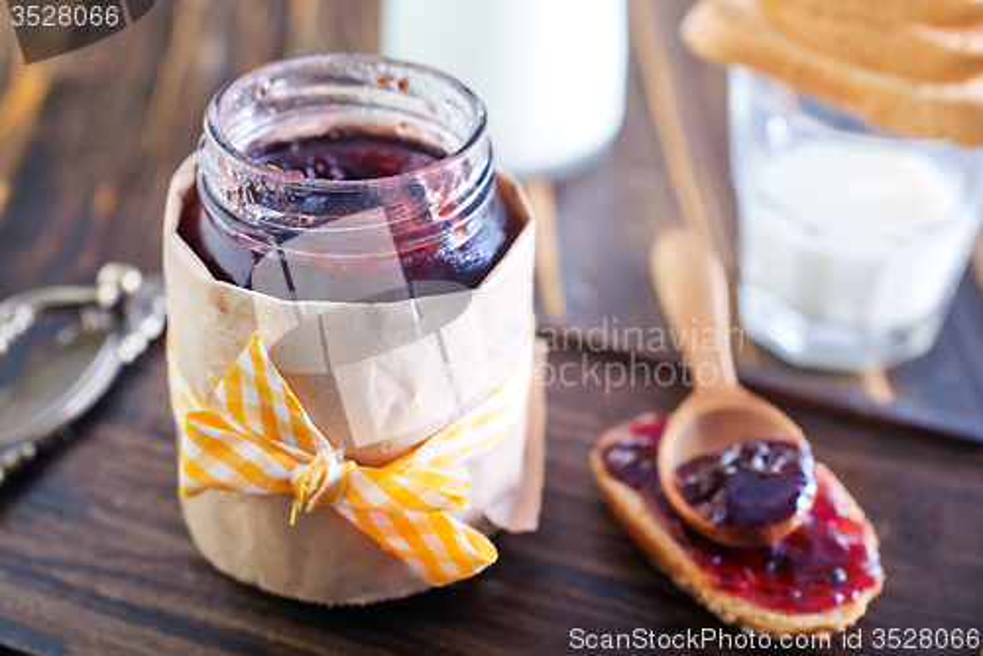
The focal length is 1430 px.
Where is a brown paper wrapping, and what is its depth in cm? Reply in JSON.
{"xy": [356, 407], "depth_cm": 32.1}
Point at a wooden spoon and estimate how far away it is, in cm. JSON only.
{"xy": [714, 382], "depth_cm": 40.6}
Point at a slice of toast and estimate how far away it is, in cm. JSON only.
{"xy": [700, 582], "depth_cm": 36.4}
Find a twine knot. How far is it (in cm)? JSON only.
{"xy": [319, 482], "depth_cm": 32.0}
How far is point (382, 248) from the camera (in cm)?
31.4
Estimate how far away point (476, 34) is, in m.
0.497
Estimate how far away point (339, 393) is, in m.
0.319
